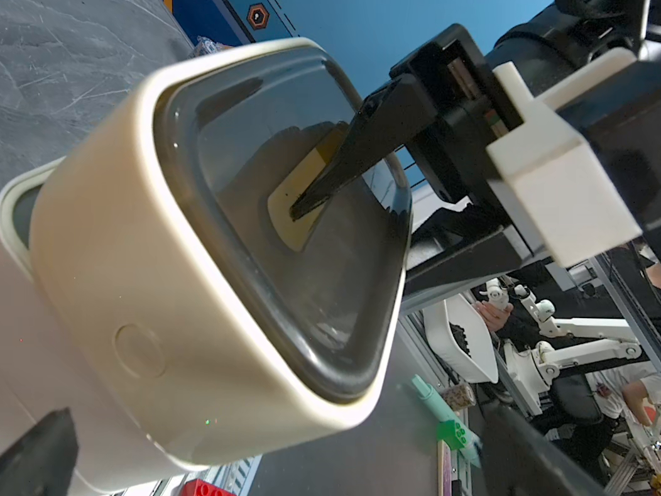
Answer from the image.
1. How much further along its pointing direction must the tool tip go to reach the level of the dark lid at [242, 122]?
79 mm
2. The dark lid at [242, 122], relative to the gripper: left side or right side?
left
